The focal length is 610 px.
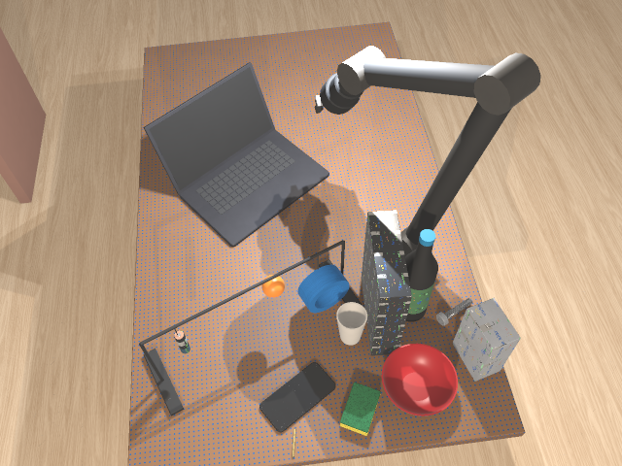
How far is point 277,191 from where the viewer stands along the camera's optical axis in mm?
1622

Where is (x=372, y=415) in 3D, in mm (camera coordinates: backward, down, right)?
(-1261, 378, 128)

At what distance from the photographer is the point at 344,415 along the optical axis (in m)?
1.26

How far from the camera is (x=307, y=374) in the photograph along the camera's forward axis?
1334mm

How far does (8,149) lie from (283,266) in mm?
1381

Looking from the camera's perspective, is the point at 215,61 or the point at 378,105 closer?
the point at 378,105

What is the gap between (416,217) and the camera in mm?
1297

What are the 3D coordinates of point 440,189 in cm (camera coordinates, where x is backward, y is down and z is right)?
(-116.1, -8.3, 24.7)

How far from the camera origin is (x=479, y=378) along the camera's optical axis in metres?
1.32

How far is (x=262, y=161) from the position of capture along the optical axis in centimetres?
168.2

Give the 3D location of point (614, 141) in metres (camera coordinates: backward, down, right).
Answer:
(-2.565, -0.385, 1.272)

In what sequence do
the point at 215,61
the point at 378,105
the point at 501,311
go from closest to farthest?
1. the point at 501,311
2. the point at 378,105
3. the point at 215,61

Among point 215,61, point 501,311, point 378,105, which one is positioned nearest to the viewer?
point 501,311

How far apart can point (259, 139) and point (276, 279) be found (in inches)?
23.37

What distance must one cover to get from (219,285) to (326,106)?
51.2cm

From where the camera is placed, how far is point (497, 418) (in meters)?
1.28

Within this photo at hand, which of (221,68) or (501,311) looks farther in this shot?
(221,68)

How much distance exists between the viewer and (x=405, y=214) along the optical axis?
5.206ft

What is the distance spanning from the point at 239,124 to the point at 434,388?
0.86 meters

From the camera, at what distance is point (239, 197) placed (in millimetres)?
1612

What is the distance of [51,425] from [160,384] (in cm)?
83.1

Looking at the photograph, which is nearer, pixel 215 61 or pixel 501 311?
pixel 501 311

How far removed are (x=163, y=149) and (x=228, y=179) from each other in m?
0.20
